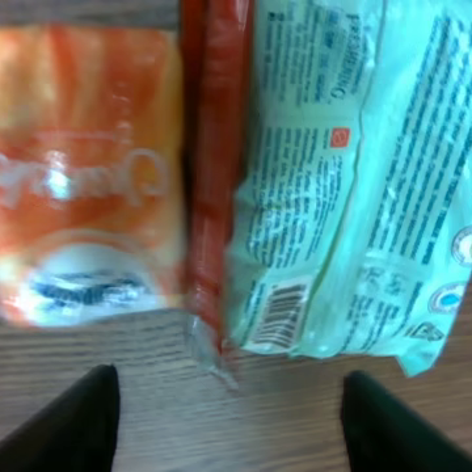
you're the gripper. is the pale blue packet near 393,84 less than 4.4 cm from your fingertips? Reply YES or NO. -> NO
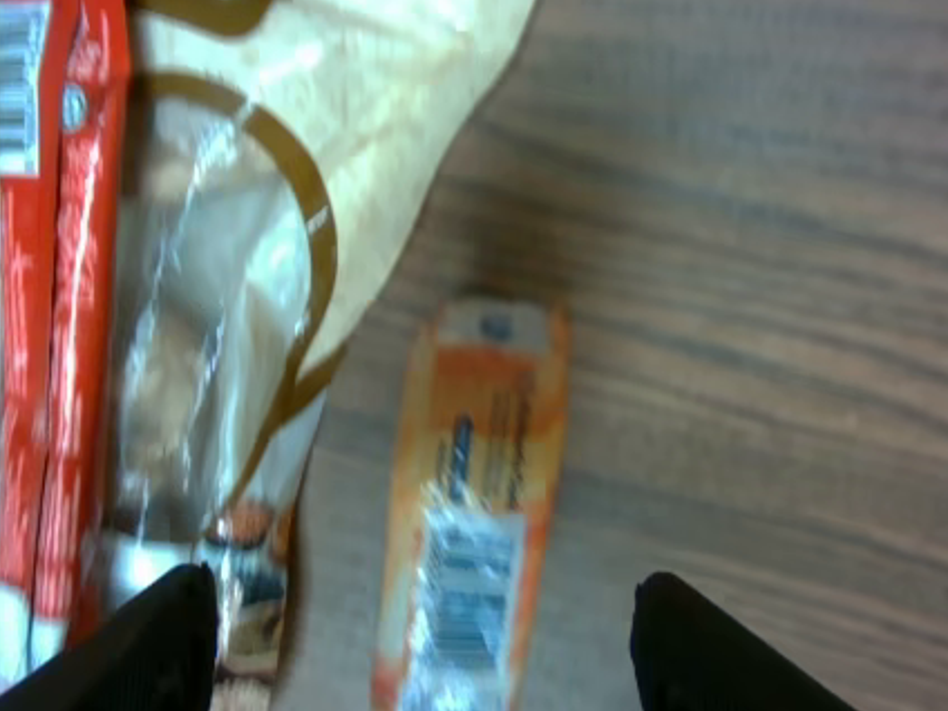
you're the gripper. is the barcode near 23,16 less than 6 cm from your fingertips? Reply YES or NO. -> NO
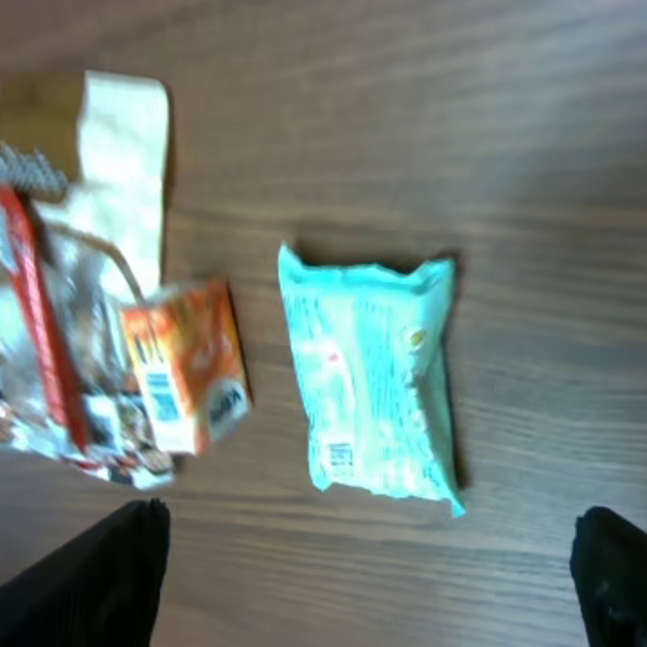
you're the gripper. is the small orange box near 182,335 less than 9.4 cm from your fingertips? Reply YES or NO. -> NO
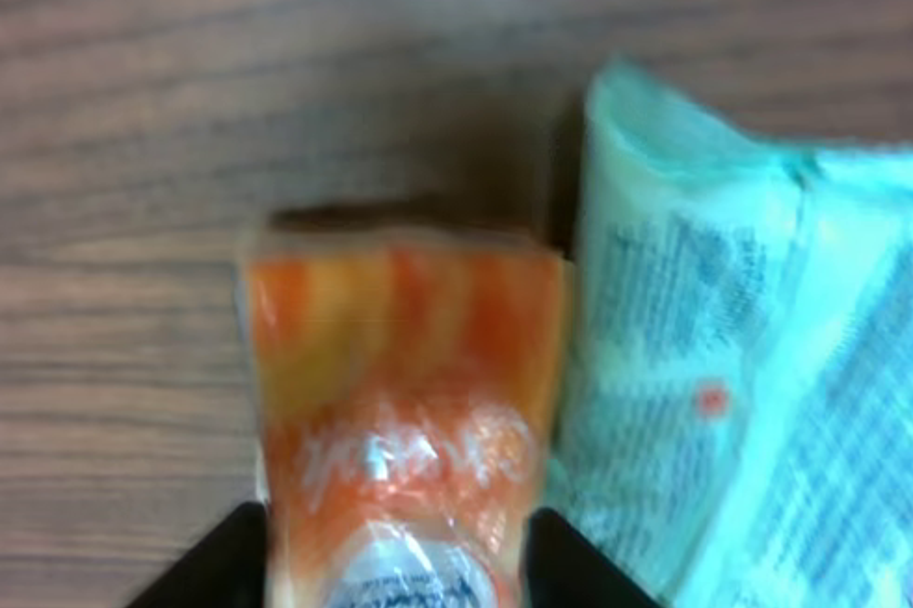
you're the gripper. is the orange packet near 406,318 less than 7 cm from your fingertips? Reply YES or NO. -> YES
